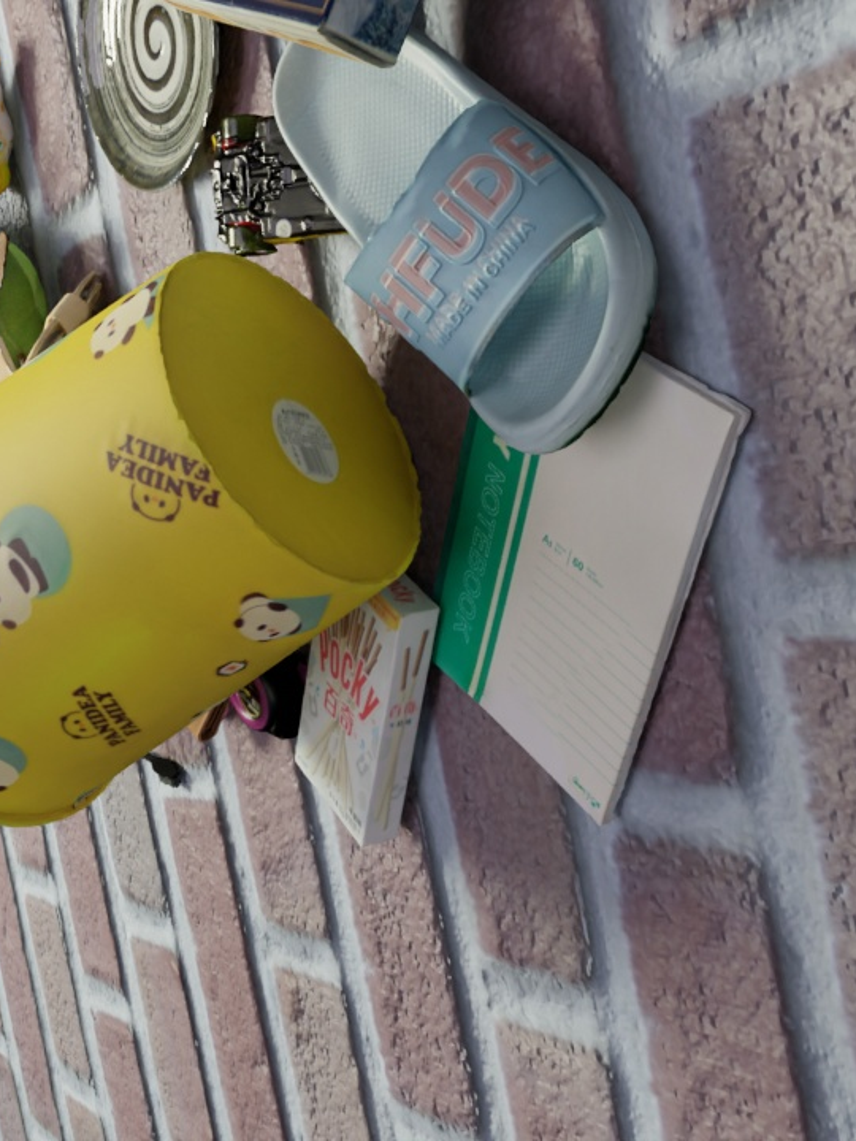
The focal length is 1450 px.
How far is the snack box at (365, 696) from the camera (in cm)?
80.5
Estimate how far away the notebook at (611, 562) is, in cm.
66.2
